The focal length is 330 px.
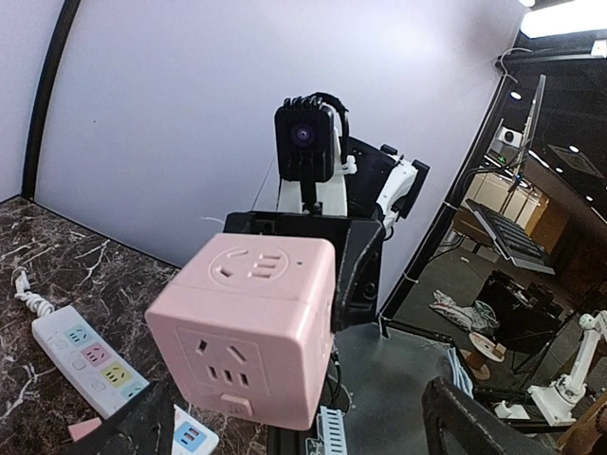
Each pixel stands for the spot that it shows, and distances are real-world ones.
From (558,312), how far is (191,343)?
4.089 meters

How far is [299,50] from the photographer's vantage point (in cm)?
60.2

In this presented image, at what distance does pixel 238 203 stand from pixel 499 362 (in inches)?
117.17

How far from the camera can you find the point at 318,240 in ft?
0.440

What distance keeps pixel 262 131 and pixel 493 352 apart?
2840 millimetres

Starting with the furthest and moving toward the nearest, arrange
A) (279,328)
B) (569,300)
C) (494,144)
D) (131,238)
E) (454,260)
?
(454,260)
(569,300)
(131,238)
(494,144)
(279,328)

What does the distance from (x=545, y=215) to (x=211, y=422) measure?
5.004 metres

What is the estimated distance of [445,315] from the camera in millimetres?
2866

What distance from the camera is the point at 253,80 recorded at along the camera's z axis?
62.2 cm

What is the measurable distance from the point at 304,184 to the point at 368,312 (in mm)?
94

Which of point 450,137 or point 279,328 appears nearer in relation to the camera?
point 279,328

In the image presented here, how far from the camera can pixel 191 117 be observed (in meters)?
0.646

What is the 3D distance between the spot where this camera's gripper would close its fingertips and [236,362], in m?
0.025

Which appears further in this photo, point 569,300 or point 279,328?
point 569,300

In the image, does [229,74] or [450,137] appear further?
[450,137]

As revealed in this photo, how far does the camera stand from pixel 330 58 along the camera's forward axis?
607 mm

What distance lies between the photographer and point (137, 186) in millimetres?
696

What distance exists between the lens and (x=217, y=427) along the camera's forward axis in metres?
0.381

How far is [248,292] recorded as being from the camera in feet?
0.354

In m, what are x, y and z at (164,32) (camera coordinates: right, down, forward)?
(-0.284, -0.425, 0.578)

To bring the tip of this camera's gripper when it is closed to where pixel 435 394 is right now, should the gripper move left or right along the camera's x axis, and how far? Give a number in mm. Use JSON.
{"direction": "right", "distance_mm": 42}

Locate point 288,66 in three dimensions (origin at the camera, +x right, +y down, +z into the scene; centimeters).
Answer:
(-1.4, -33.3, 61.4)

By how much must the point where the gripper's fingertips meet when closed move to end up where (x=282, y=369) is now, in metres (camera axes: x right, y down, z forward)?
(-0.007, -0.010, 0.004)

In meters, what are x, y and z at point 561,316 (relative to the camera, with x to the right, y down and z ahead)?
(2.960, 0.970, 2.682)

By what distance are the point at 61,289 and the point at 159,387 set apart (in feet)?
1.726

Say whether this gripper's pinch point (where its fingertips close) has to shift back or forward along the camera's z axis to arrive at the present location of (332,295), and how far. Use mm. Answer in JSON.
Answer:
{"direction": "forward", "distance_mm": 47}

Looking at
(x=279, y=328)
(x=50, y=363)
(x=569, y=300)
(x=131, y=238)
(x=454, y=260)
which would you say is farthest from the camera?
(x=454, y=260)
